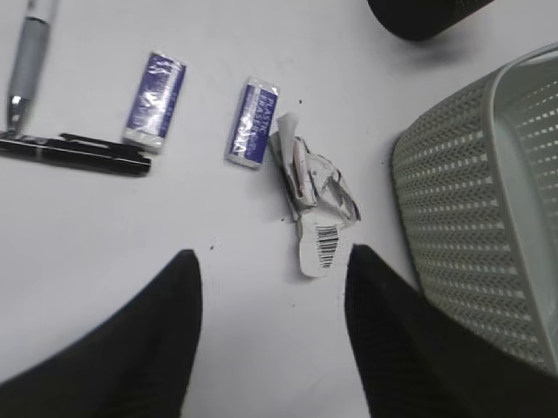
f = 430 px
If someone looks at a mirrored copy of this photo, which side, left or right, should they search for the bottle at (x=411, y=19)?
left
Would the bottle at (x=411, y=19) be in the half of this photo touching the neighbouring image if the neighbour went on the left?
no
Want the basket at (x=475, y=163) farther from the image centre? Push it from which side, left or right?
left
